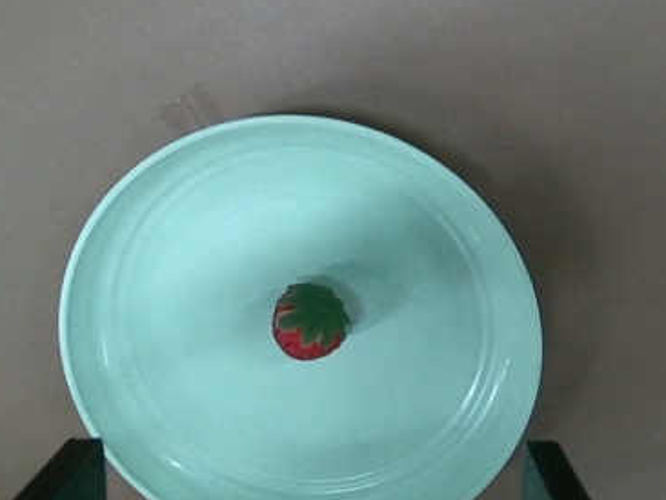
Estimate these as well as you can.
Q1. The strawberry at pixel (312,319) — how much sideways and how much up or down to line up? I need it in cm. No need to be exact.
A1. 1 centimeter left and 0 centimeters up should do it.

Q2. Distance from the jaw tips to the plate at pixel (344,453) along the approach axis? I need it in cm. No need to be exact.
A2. 15 centimeters or so.

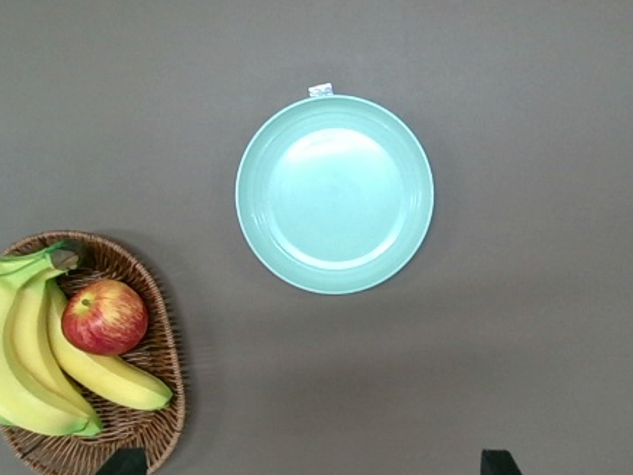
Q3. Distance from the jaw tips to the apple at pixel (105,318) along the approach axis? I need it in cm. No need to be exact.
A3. 37 centimeters or so.

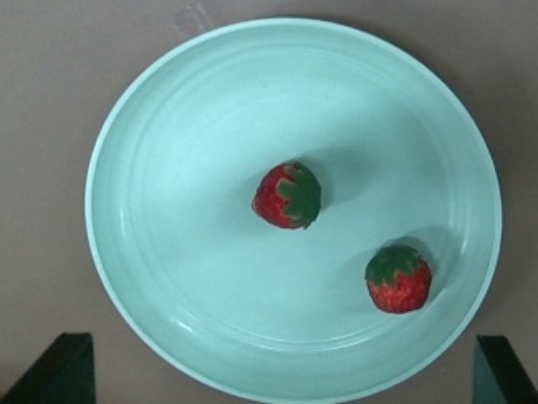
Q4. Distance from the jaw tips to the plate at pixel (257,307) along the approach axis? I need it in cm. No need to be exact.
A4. 16 centimeters or so.

